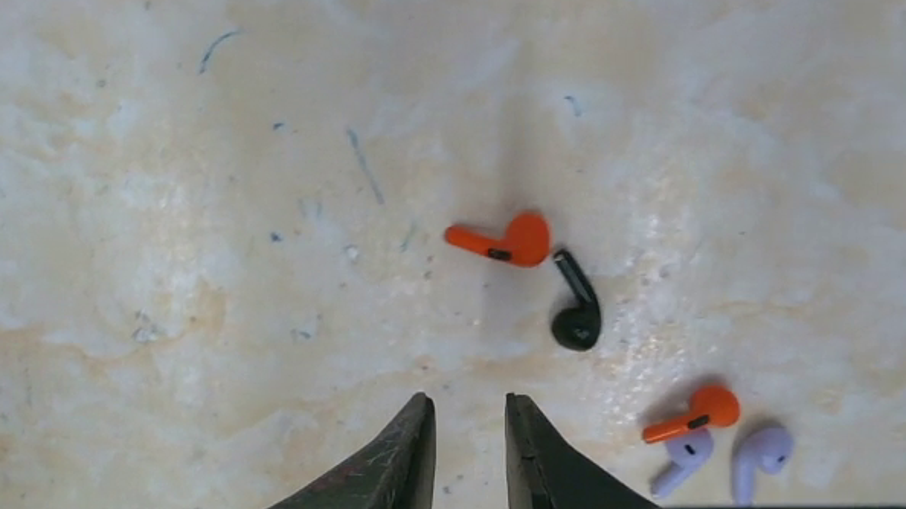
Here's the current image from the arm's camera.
distance camera to the black earbud (mm):
194
the black earbud side relative to gripper (left/right):
right
